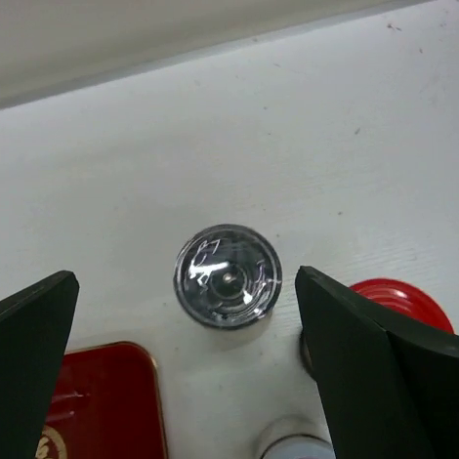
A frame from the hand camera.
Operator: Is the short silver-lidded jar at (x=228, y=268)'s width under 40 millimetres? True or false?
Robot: false
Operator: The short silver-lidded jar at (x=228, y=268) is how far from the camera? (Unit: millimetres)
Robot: Roughly 222 millimetres from the viewpoint.
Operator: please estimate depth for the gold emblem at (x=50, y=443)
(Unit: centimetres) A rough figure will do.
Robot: It's 32 centimetres away.
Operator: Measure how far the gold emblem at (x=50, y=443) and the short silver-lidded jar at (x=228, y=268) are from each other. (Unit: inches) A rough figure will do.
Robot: The distance is about 9 inches.
